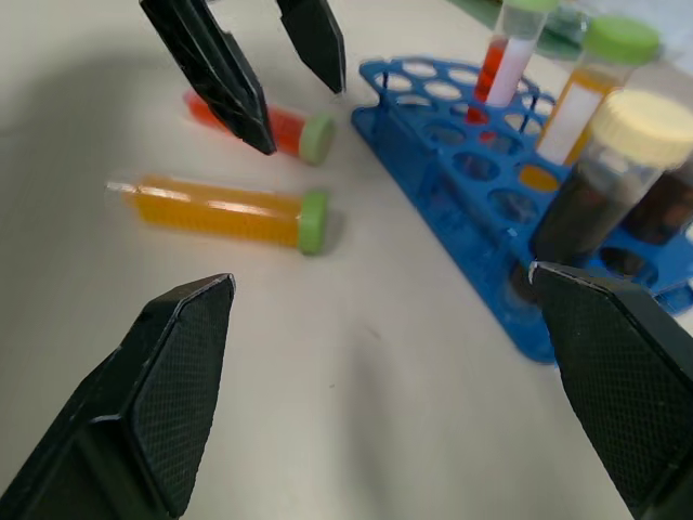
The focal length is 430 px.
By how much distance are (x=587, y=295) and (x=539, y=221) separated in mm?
135

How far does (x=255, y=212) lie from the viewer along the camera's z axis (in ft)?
0.706

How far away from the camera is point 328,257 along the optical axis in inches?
9.17

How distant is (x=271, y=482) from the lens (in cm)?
15.1

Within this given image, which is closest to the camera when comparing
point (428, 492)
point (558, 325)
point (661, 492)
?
point (661, 492)

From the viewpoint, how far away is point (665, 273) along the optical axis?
0.202m

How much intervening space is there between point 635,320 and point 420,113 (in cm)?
22.7

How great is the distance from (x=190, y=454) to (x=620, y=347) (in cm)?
7.3

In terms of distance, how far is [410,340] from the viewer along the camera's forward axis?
204 millimetres

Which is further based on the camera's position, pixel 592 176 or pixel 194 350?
pixel 592 176

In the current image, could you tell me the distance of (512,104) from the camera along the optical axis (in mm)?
298

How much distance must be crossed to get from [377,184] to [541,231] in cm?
11.9

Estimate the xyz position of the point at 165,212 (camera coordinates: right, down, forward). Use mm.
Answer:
(-90, -24, 217)

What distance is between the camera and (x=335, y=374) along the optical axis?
18.5cm

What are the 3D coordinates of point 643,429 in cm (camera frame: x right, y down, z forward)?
(4.6, 2.6, 6.4)

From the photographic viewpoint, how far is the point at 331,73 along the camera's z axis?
235mm

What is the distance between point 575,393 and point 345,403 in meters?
0.109

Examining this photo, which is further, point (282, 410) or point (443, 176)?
point (443, 176)

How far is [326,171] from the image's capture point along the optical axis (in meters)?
0.287

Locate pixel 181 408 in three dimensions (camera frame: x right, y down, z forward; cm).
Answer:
(-2.6, 2.4, 6.9)

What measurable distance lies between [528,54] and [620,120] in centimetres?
15.4

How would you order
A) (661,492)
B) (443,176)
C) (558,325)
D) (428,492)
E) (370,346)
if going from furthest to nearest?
(443,176) → (370,346) → (428,492) → (558,325) → (661,492)

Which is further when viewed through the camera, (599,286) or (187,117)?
(187,117)
